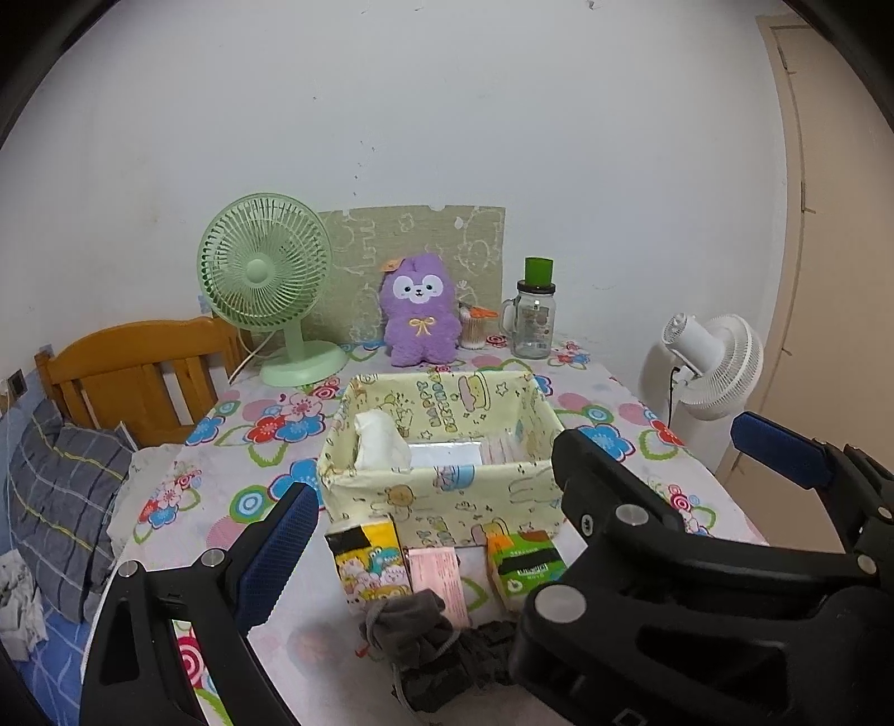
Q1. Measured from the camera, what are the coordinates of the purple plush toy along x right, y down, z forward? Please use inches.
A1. (-2.3, -6.4, 23.4)

